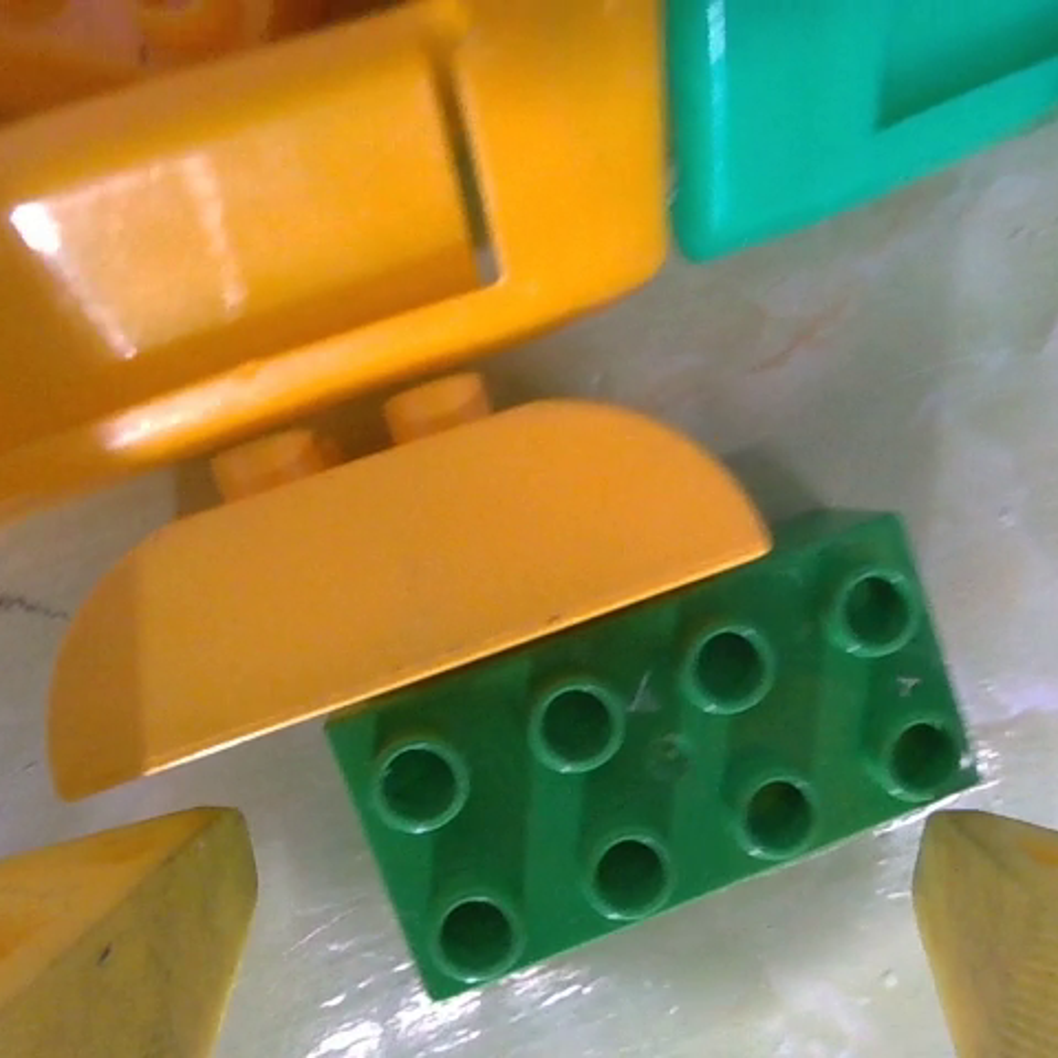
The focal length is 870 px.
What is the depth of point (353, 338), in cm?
6.8
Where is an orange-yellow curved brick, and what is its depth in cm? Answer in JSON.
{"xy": [400, 585], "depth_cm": 7.3}
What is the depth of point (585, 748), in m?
0.084
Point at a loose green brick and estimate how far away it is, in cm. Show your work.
Position in the image: (673, 761)
Edge pixels: (373, 855), (935, 633)
Apparent size = √((935 − 373)² + (855 − 633)²) = 604 px
Physical size ≈ 6.1 cm
Distance = focal length × physical size / apparent size = 870 × 6.1 / 604 = 8.8 cm
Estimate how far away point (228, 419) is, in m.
0.069
